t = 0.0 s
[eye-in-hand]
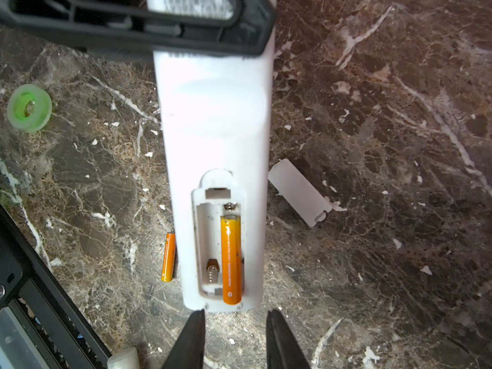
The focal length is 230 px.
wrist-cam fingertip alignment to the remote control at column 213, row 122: left 1 cm, up 7 cm
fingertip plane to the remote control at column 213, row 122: 4 cm
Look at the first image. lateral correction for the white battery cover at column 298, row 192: right
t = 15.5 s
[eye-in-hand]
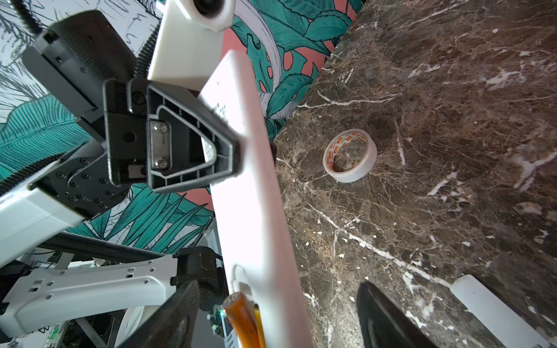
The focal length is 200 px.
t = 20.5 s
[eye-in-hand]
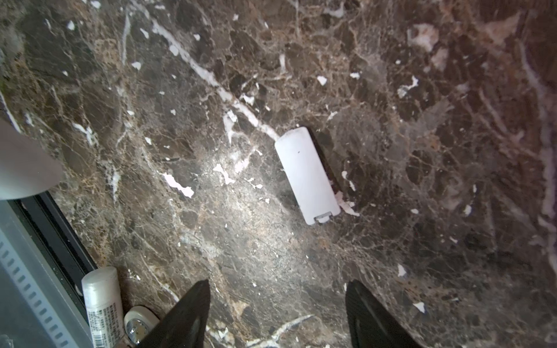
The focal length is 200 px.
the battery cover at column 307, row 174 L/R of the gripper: right
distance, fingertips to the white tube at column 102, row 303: 19 cm
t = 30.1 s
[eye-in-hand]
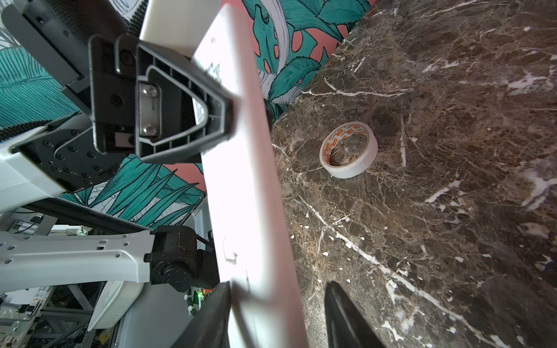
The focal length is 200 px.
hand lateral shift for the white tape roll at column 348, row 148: right 13 cm
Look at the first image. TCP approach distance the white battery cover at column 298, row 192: 12 cm
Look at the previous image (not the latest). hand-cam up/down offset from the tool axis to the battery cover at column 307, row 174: up 3 cm
